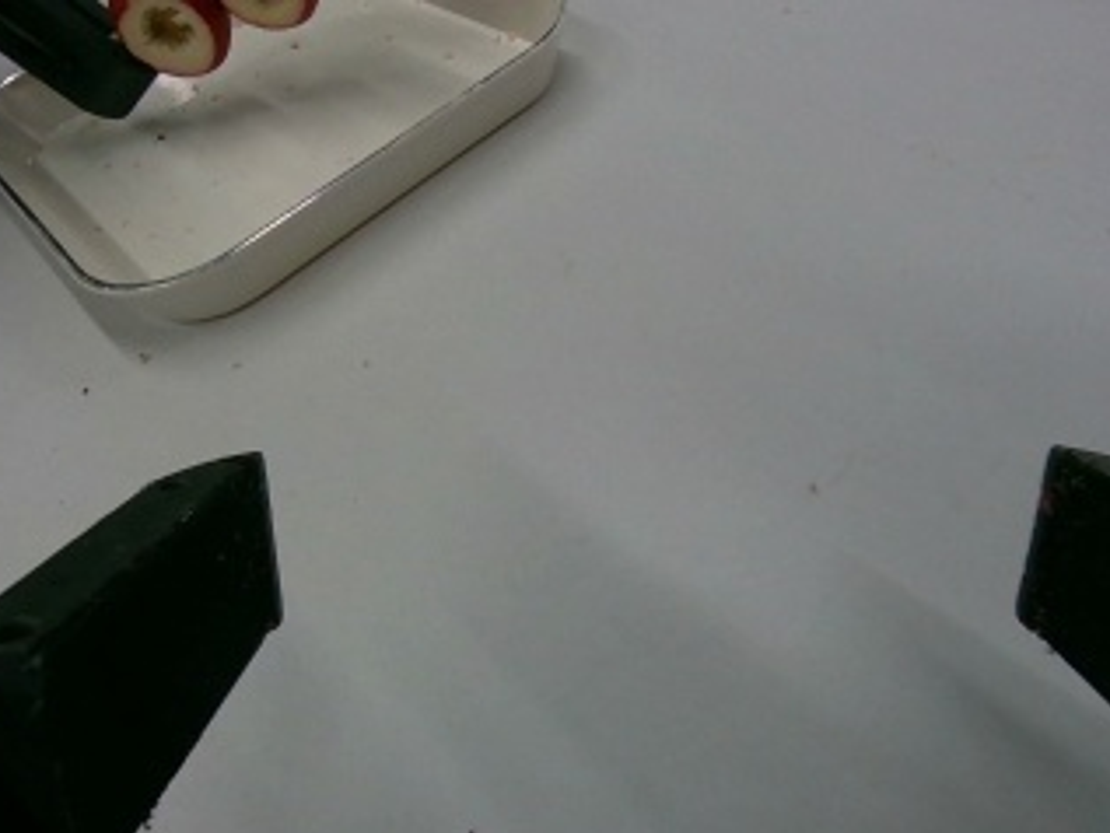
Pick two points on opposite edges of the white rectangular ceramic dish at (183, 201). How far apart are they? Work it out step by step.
Actual size ~ 14.0 cm
Opposite edges: (21, 218), (542, 93)
Apparent size = sqrt((542 - 21)**2 + (218 - 93)**2) = 536 px
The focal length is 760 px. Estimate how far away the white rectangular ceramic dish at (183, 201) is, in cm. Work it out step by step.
Depth = focal length * actual size / apparent size = 760 * 14.0 / 536 = 19.9 cm
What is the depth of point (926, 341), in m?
0.148
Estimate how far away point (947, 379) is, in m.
0.142
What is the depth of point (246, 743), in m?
0.124
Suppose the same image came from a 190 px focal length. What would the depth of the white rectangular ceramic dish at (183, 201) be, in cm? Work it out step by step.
Depth = focal length * actual size / apparent size = 190 * 14.0 / 536 = 5.0 cm
